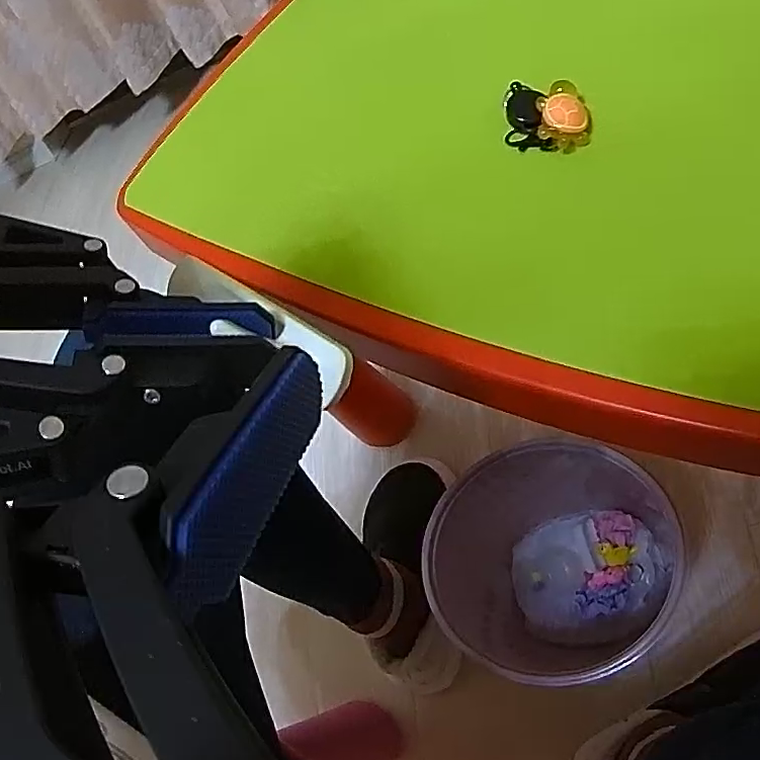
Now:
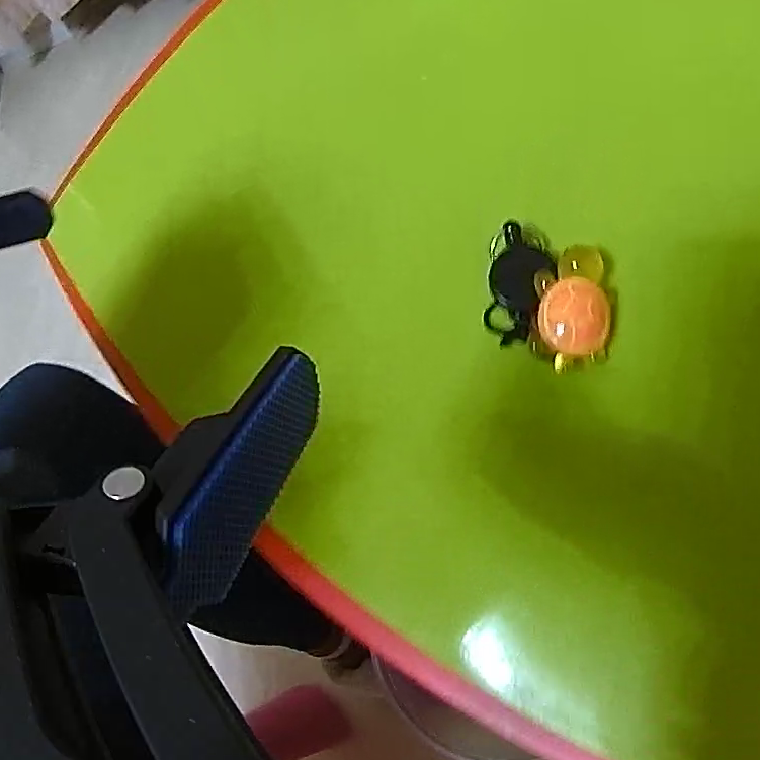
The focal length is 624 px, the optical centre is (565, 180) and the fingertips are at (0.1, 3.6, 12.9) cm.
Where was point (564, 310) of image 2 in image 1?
[558, 106]
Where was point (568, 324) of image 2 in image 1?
[563, 112]
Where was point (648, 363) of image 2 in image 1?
[616, 139]
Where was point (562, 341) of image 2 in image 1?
[560, 123]
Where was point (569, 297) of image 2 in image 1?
[560, 100]
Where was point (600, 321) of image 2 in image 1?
[582, 114]
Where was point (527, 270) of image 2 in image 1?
[530, 100]
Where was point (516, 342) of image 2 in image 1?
[530, 147]
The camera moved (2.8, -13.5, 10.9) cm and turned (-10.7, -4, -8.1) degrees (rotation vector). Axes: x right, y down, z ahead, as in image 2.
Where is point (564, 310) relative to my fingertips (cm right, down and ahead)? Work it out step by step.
Match in image 1: (558, 106)
Lens distortion: small
Without the rotation = (558, 106) rotated by (10.7, 4, 8.1) degrees = (622, -13)
Shift in y = -13 - 310 = -323 px
Pixels from centre = -13 - 180 = -193 px
Depth = (focal length * move down - pixels from centre * move ahead) / shift = (624 * (-13.5) - (-193) * 10.9) / (-323) = (-8424 - (-2103.7)) / (-323) = -6320.3 / (-323) = 19.6 cm
Right of the camera = (x - centre x) * depth / focal length = (564 - 565) * 19.6 / 624 = 0.0 cm
Down from the camera = (y - centre y) * depth / focal length = (310 - 180) * 19.6 / 624 = 4.1 cm
From the fingertips = (right, down, depth) - fingertips = (0.0, 4.1, 19.6) - (0.1, 3.6, 12.9) = (-0.1, 0.5, 6.7) cm
Would the fingertips close on that exact spot? no
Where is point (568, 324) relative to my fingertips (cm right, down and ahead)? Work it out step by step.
Match in image 1: (563, 112)
Lens distortion: small
Without the rotation = (563, 112) rotated by (10.7, 4, 8.1) degrees = (626, -6)
Shift in y = -6 - 324 = -330 px
Pixels from centre = -6 - 180 = -186 px
Depth = (focal length * move down - pixels from centre * move ahead) / shift = (624 * (-13.5) - (-186) * 10.9) / (-330) = (-8424 - (-2027.4)) / (-330) = -6396.6 / (-330) = 19.4 cm
Right of the camera = (x - centre x) * depth / focal length = (568 - 565) * 19.4 / 624 = 0.1 cm
Down from the camera = (y - centre y) * depth / focal length = (324 - 180) * 19.4 / 624 = 4.5 cm
From the fingertips = (right, down, depth) - fingertips = (0.1, 4.5, 19.4) - (0.1, 3.6, 12.9) = (0.0, 0.9, 6.5) cm
Would the fingertips close on that exact spot? no
